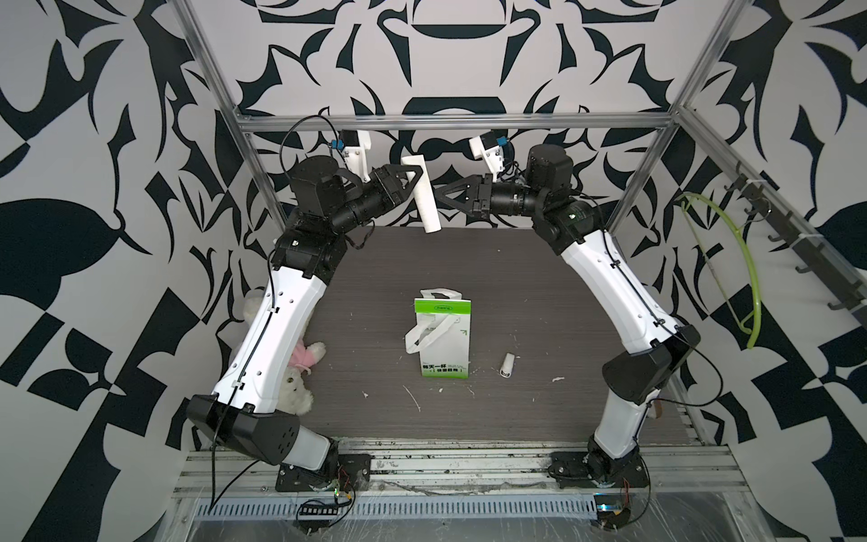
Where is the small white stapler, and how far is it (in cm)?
(506, 369), 87.8 cm
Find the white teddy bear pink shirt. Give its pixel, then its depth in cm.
(295, 394), 79.9 cm
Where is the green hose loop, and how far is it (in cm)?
(682, 197), 90.8 cm
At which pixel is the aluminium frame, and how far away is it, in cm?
(676, 119), 91.5 cm
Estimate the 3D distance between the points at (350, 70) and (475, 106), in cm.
33.7
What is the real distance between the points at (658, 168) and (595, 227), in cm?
70.5
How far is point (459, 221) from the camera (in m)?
1.264
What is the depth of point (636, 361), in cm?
47.3
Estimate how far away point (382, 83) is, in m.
0.884
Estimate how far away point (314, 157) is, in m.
0.480
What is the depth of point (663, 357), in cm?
45.1
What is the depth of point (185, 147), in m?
0.778
